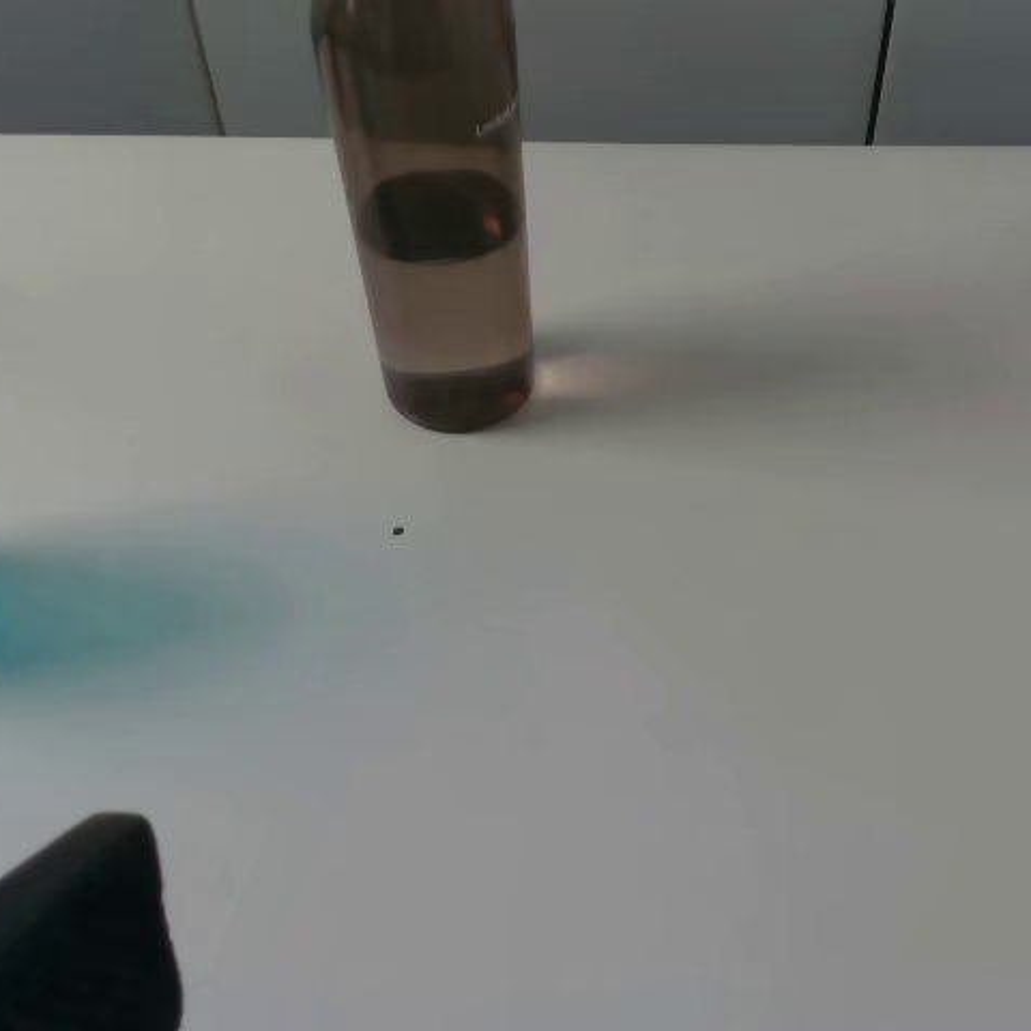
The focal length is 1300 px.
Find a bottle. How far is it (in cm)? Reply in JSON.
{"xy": [417, 74], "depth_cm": 39.0}
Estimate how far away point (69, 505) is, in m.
0.472
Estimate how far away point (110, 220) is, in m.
0.581
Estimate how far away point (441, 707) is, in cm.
42.0
